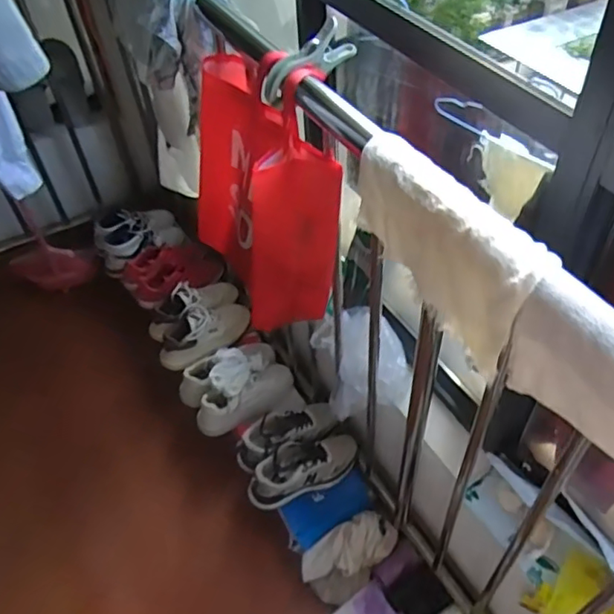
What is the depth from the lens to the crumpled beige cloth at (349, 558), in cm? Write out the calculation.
Edges: (312, 590), (389, 522)
Physical span parallel to the image plane ≈ 24.6 cm
Span in the image = √((389 − 312)² + (590 − 522)²) = 103 px
Focal length ≈ 570 px
Depth = focal length × physical span ÷ span in the image = 570 × 24.6 ÷ 103 = 136.1 cm
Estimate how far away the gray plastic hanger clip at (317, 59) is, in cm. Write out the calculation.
Edges: (263, 102), (350, 43)
Physical span parallel to the image plane ≈ 16.1 cm
Span in the image = √((350 − 263)² + (102 − 43)²) = 105 px
Depth = focal length × physical span ÷ span in the image = 570 × 16.1 ÷ 105 = 87.4 cm
